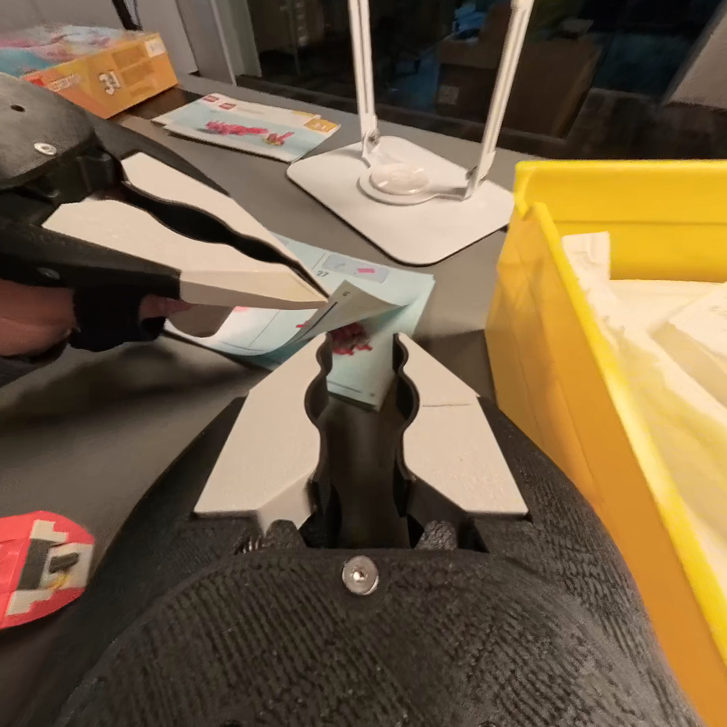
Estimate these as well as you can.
Could you estimate how far the spot at pixel <290, 49> is from the camera? Give it in metres.
2.84
How far does the camera sit from the spot at pixel <455, 422>? Give it in metres.
0.09
Out of the spot at pixel <559, 7> and the spot at pixel <596, 56>, which is closer in?
spot at pixel <596, 56>
Q: distance between the spot at pixel <290, 49> and the spot at pixel <596, 56>? Give it in metres.
2.54
In the actual world, the spot at pixel <599, 218> is how far from the spot at pixel <693, 43>? Give it in metres.
3.97
How far is the spot at pixel <455, 422> located from the spot at pixel <559, 7>? Give it in metres.
3.89
In terms of distance to the camera, which is greater: the spot at pixel <599, 218> or the spot at pixel <693, 43>?
spot at pixel <693, 43>
What's the depth of the spot at pixel <420, 535> in this frame? Give it in metres.
0.14
